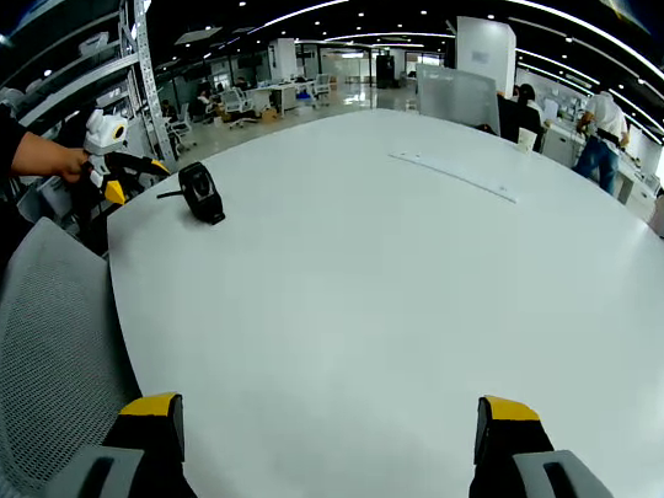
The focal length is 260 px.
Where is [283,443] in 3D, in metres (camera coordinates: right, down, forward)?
(-0.034, 0.135, 0.143)

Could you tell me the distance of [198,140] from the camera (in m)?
3.727

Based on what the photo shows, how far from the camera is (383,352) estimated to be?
7.71 inches

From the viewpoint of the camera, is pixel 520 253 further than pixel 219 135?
No

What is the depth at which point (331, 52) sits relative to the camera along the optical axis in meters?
4.765

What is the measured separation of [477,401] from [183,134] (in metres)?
5.459

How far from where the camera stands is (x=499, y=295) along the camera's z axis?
8.79 inches

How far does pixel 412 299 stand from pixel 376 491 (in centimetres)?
17.0

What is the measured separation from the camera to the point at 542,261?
25.6cm

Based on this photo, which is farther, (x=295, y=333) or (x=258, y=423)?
(x=295, y=333)

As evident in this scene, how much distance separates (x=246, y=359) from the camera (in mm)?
198

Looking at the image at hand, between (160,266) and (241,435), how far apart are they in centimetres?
25.7

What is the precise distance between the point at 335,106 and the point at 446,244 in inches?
186.20

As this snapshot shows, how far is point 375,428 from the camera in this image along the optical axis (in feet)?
0.488

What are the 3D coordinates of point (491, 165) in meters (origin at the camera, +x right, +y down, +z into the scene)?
(0.360, -0.198, 0.493)

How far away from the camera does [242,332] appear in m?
0.219

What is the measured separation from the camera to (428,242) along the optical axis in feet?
0.966

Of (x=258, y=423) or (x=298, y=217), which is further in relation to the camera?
(x=298, y=217)

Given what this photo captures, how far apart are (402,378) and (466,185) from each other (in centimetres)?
36.9

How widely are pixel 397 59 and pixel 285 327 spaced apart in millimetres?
6602

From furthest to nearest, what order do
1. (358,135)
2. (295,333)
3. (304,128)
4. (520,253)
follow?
(304,128) → (358,135) → (520,253) → (295,333)

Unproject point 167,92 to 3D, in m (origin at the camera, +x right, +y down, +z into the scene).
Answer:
(-3.782, -3.764, 4.395)

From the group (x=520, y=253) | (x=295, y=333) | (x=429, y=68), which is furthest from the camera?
(x=429, y=68)
